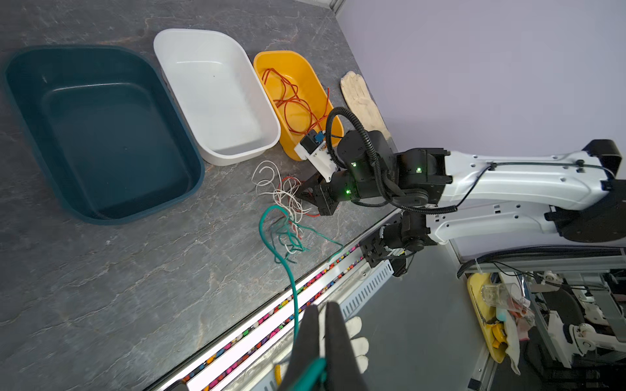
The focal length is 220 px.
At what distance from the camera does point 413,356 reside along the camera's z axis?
0.550m

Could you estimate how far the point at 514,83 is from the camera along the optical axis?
56.3 centimetres

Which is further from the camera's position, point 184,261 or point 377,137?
point 184,261

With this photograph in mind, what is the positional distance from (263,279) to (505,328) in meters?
0.849

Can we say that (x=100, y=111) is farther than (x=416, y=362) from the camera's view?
No

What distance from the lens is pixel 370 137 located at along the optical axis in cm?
32.3

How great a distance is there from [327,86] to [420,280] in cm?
60.9

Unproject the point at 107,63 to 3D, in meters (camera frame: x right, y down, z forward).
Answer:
(-0.324, -0.187, 0.340)

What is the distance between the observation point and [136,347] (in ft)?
0.992

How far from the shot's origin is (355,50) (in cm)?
85.1

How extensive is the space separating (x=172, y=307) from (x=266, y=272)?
0.153 meters

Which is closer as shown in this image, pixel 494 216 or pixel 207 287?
pixel 207 287

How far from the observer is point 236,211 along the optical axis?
42.4 cm

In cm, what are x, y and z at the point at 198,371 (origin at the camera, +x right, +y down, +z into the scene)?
(-17.8, 25.2, 33.1)

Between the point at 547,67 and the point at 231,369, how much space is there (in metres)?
0.882

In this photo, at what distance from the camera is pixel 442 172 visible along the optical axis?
33.4 cm

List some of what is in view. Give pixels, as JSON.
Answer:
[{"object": "green cable", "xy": [295, 297]}]

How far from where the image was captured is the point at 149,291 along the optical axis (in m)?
0.325
